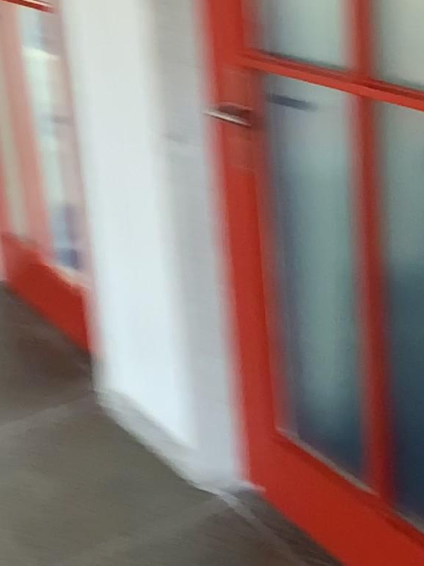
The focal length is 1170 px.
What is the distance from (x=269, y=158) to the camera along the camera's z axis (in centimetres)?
261

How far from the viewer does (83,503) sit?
286cm

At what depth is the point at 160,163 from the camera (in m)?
2.59

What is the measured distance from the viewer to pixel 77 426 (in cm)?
319

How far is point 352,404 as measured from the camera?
2340mm

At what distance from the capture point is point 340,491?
2425 millimetres

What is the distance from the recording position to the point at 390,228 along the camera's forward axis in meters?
2.08
